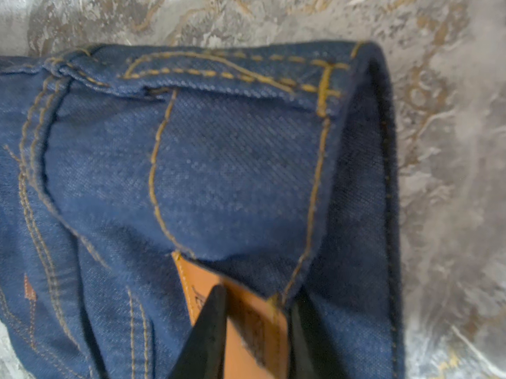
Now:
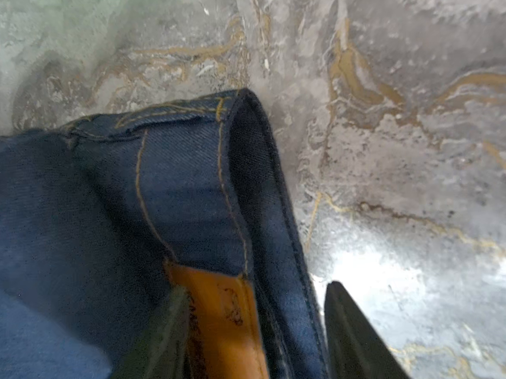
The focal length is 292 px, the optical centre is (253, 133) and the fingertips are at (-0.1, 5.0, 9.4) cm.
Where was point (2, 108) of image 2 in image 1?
[15, 18]
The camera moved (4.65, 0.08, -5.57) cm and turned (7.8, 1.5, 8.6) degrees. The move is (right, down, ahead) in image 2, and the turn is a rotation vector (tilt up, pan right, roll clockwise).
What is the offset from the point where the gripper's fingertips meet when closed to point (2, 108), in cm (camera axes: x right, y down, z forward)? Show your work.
Same point in image 1: (15, 18)
Lens distortion: small, but non-square pixels can throw off triangulation
Depth by eye ≈ 22.4 cm
Right of the camera = (x - centre x) · depth / focal length = (2 - 253) · 22.4 / 292 = -19.3 cm
Down from the camera = (y - centre y) · depth / focal length = (108 - 133) · 22.4 / 292 = -1.9 cm
Offset = (right, down, depth) - fingertips = (-19.3, -1.9, 22.4) - (-0.1, 5.0, 9.4) = (-19.2, -6.9, 13.0) cm
Between the fingers? no
